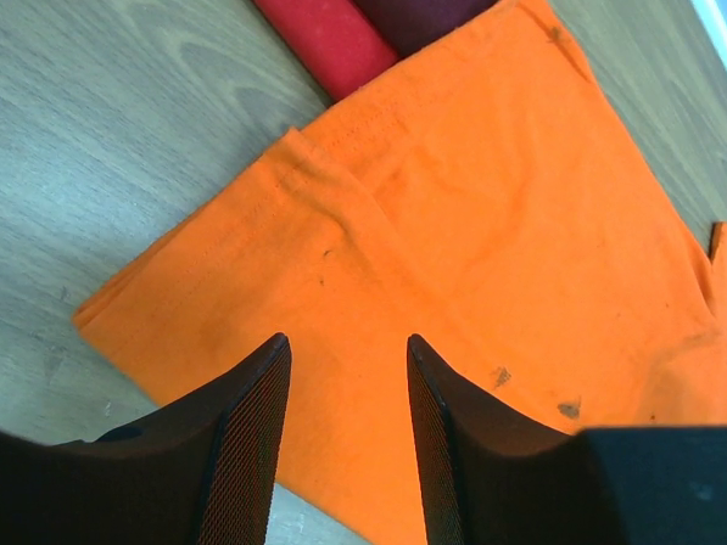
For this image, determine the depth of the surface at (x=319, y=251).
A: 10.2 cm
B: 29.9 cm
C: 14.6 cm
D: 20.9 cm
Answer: D: 20.9 cm
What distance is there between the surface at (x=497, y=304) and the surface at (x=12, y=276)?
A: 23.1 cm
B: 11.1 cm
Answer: A: 23.1 cm
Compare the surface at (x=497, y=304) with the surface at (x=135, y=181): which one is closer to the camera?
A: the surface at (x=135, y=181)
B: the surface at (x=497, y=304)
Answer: A: the surface at (x=135, y=181)
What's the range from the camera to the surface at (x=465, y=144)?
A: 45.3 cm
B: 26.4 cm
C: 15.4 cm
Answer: B: 26.4 cm
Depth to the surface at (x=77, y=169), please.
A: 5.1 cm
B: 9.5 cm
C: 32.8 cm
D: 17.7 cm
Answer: D: 17.7 cm
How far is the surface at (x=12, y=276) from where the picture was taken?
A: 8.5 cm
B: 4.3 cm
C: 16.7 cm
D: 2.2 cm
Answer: C: 16.7 cm
